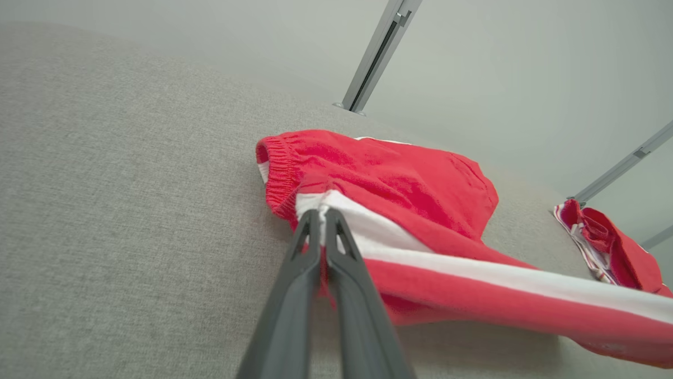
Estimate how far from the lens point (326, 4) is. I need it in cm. 62.8 centimetres.
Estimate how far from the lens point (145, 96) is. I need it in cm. 27.1 centimetres.
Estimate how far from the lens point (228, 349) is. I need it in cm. 15.2 centimetres.
